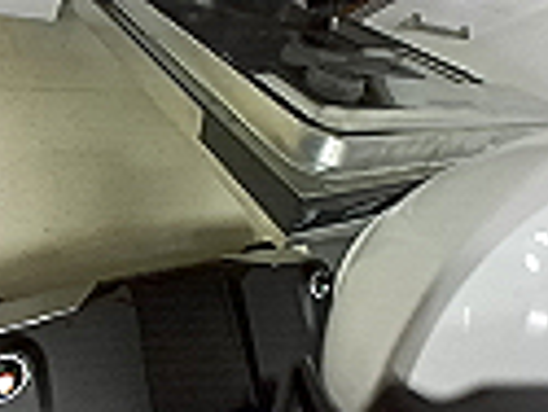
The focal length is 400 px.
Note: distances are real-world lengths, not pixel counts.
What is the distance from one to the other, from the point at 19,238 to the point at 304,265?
546mm

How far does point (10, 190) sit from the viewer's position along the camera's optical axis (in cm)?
73.9

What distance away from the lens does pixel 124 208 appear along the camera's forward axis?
0.855 meters

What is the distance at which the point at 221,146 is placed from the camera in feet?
1.382

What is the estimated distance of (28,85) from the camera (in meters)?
0.769

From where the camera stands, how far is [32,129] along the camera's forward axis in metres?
0.769

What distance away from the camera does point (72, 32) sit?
0.821 m

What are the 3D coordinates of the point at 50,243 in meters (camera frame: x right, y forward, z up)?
(-0.438, 0.766, -0.073)

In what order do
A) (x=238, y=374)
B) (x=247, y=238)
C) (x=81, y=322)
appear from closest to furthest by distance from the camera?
1. (x=81, y=322)
2. (x=238, y=374)
3. (x=247, y=238)

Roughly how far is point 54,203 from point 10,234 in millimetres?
94

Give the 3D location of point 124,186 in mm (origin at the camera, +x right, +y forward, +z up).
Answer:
(-326, 860, 43)

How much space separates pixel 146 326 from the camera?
625 mm

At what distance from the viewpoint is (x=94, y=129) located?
83.4 cm

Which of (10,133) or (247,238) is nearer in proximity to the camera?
(10,133)

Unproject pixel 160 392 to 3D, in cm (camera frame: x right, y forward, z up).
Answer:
(-17.7, 60.9, -28.9)

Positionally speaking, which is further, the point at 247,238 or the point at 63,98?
the point at 247,238

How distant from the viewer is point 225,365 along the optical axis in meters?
0.680

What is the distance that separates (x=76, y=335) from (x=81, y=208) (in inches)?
13.64

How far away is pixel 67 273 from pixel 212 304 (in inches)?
12.30

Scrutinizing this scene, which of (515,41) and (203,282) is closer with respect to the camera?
(203,282)

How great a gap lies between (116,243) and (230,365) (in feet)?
1.183

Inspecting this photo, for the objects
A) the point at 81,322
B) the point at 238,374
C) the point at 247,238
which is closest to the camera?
the point at 81,322

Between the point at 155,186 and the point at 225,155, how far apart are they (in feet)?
1.732
